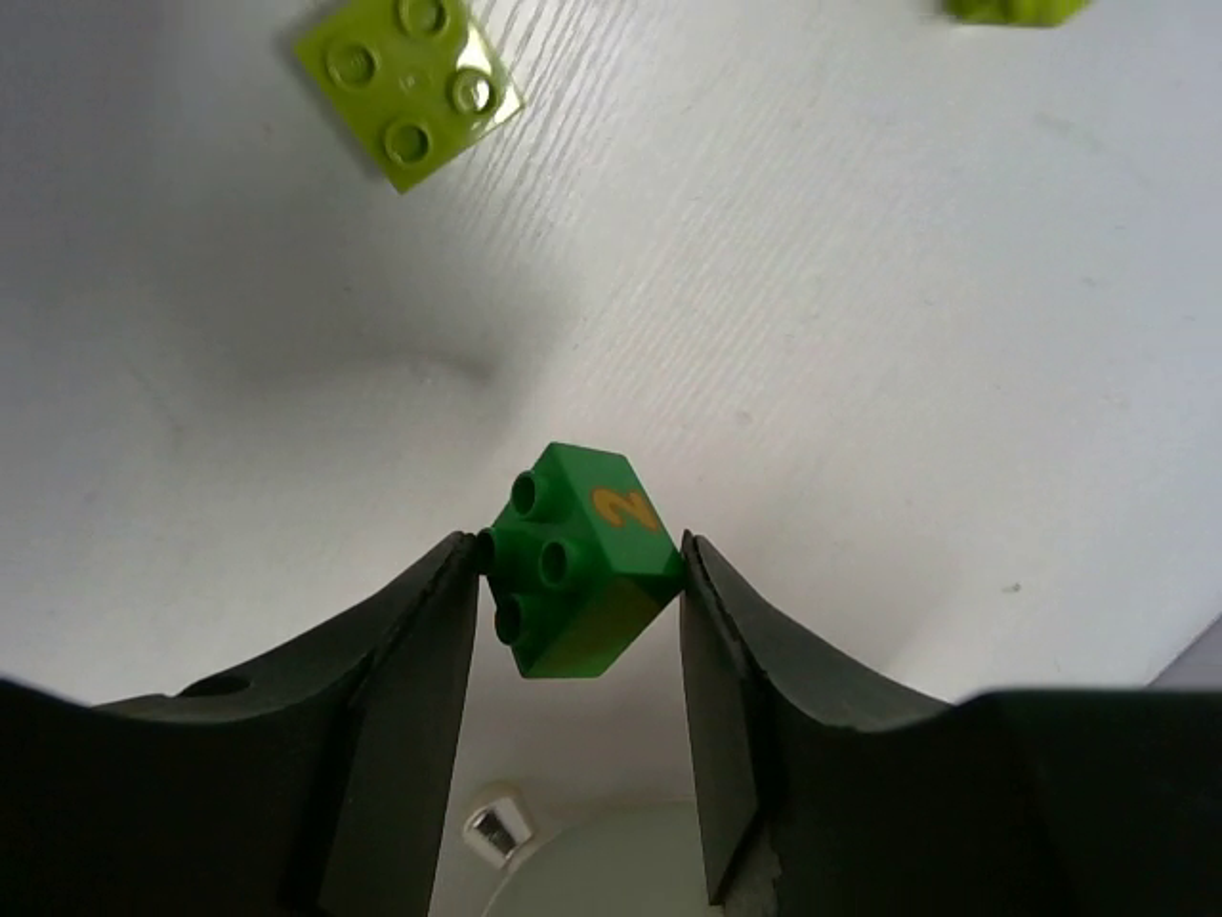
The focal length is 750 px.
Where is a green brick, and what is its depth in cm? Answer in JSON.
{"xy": [583, 564], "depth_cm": 12.9}
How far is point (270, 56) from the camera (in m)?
0.15
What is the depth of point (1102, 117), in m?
0.22
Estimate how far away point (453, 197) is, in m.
0.17
